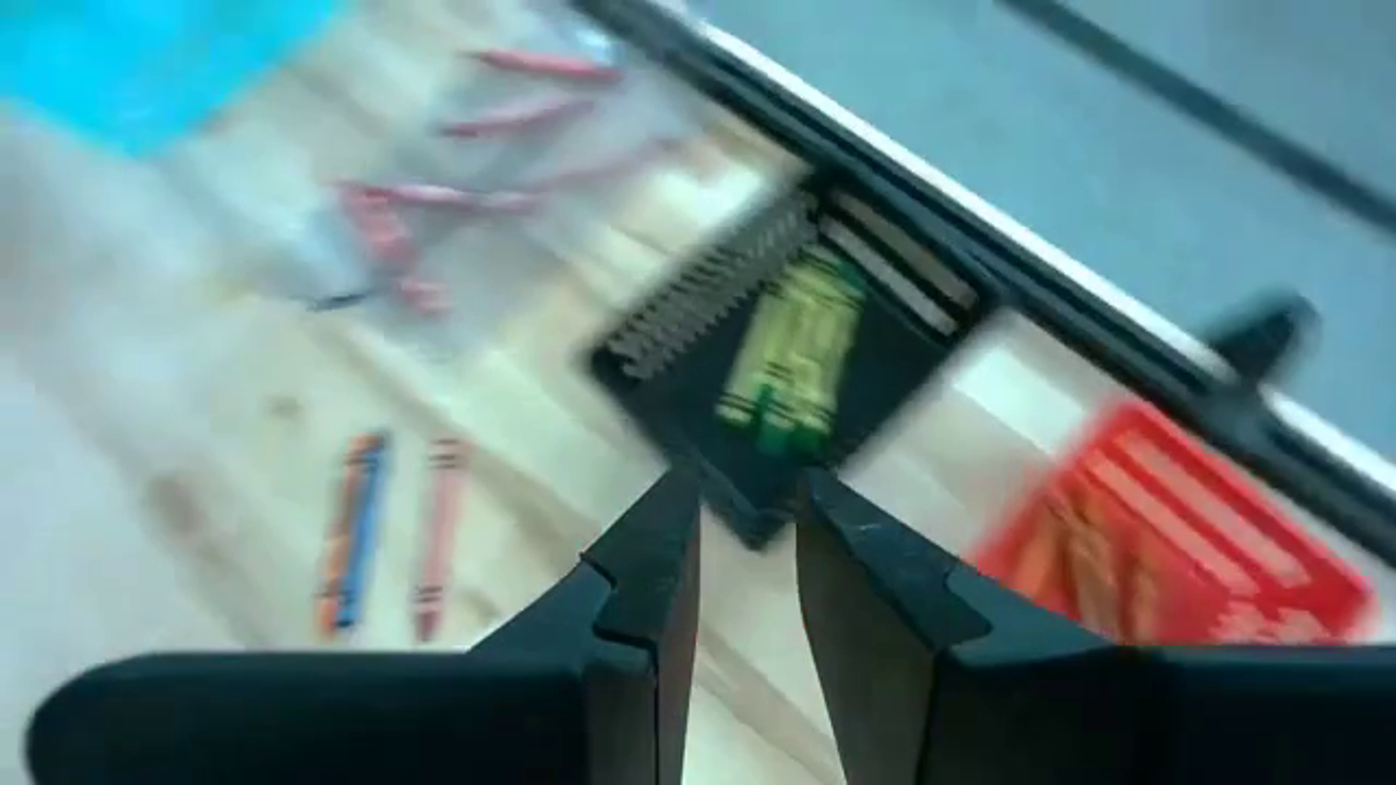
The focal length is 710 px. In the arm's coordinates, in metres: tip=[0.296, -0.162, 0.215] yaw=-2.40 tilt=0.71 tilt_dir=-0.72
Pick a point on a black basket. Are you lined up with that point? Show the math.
Black basket: at (666, 356)
Where the gripper would land if it went straight down: (759, 596)
Error right in the picture ≈ -0.042 m
Error up in the picture ≈ 0.109 m
Picture right, in the arm's axes = (cos(yaw), sin(yaw)) = (cos(-2.40), sin(-2.40)) = (-0.737, -0.675)
Picture up, in the arm's axes = (-sin(yaw), cos(yaw)) = (0.675, -0.737)
Move = error right · picture right + error up · picture up = -0.042 · (-0.737, -0.675) + 0.109 · (0.675, -0.737) = (0.105, -0.052) m
New position = tip + move = (0.296, -0.162) + (0.105, -0.052) = (0.401, -0.214) m
Distance to move = √(0.105² + (-0.052)²) = 0.117 m
Lined up (within 0.02 m)? 0.117 ≥ 0.02, so no
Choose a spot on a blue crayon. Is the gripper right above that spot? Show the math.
Blue crayon: at (376, 456)
Where the gripper would land if it went straight down: (759, 596)
Error right in the picture ≈ -0.182 m
Error up in the picture ≈ 0.064 m
Picture right, in the arm's axes = (cos(yaw), sin(yaw)) = (cos(-2.40), sin(-2.40)) = (-0.737, -0.675)
Picture up, in the arm's axes = (-sin(yaw), cos(yaw)) = (0.675, -0.737)
Move = error right · picture right + error up · picture up = -0.182 · (-0.737, -0.675) + 0.064 · (0.675, -0.737) = (0.177, 0.076) m
New position = tip + move = (0.296, -0.162) + (0.177, 0.076) = (0.473, -0.086) m
Distance to move = √(0.177² + 0.076²) = 0.193 m
Lined up (within 0.02 m)? 0.193 ≥ 0.02, so no
